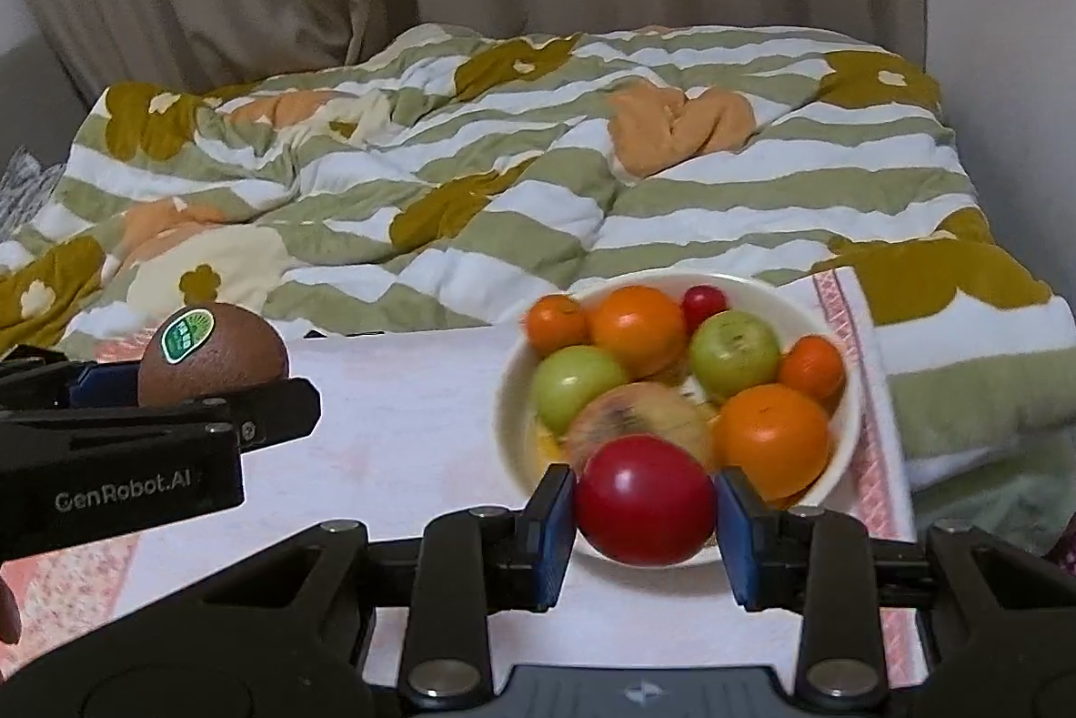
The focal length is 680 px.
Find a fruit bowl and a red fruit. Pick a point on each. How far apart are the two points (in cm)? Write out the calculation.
Fruit bowl: at (517, 432), depth ≈ 36.6 cm
Red fruit: at (643, 498), depth ≈ 12.8 cm
Gap in the image plane ≈ 7.3 cm
Depth gap = 36.6 − 12.8 = 23.8 cm
Straight-line distance = √(gap in the image plane² + depth gap²) = √(7.3² + 23.8²) = 24.9 cm
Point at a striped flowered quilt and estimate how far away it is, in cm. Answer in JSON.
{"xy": [457, 177], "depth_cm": 95.6}
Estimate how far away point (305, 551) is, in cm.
8.3
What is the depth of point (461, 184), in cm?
89.7
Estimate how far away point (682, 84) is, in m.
1.09
